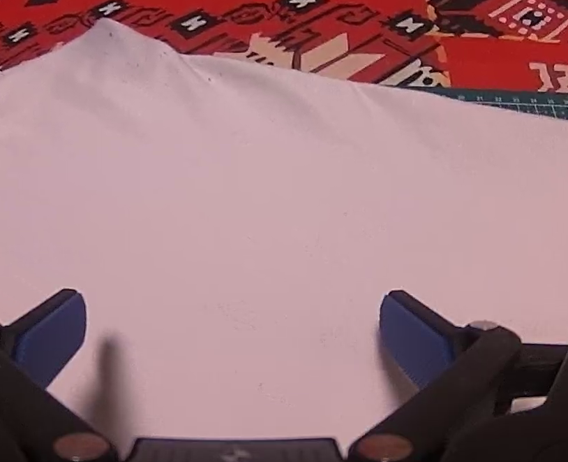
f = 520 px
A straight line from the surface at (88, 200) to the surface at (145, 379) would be 0.085m long.
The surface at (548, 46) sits 0.266m from the camera.
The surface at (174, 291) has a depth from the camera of 0.190m.
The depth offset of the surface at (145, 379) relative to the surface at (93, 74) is -0.073m.
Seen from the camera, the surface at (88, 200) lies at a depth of 0.213m.
